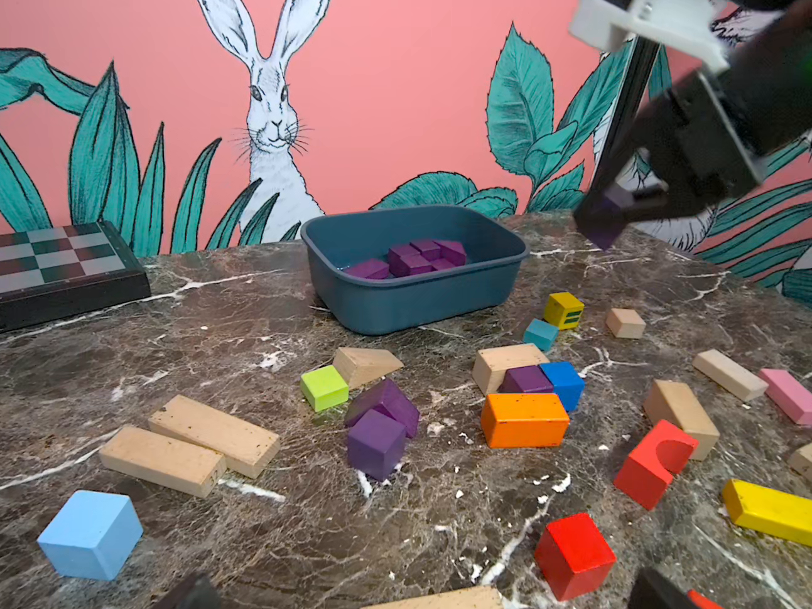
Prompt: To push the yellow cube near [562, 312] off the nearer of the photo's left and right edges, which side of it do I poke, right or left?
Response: left

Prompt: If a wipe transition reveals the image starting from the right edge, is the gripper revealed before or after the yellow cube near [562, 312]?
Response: after

